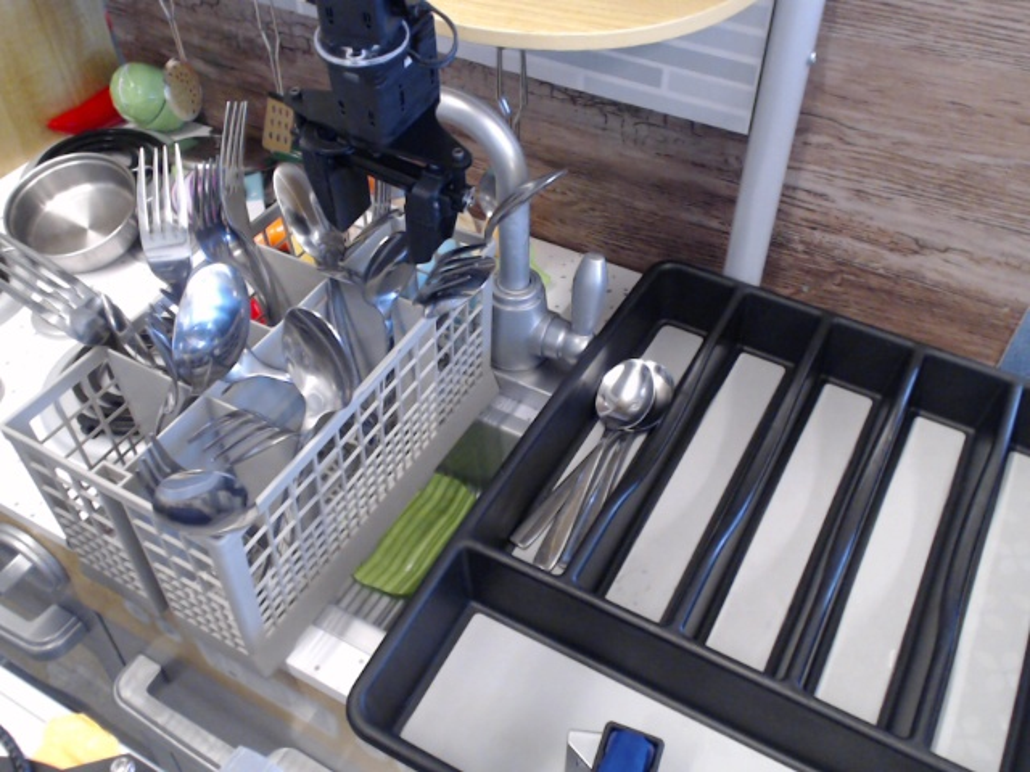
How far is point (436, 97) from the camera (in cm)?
46.2
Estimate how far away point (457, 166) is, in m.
0.433
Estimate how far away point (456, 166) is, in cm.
43.3
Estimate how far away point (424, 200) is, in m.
0.447
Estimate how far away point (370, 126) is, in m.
0.436
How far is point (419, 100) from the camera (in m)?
0.449
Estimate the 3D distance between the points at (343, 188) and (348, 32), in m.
0.104
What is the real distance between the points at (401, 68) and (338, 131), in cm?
4.5
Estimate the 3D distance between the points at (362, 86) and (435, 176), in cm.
5.1
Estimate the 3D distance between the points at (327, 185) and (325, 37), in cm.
8.8
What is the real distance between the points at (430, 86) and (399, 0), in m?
0.061
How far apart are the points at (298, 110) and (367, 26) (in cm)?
7.8
